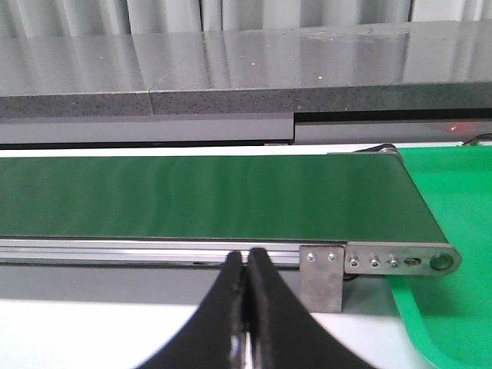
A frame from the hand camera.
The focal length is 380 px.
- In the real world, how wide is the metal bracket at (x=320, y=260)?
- 3.2 cm.
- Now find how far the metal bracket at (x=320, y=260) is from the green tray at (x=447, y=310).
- 11.2 cm.
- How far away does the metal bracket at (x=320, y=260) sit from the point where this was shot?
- 28.7 cm.
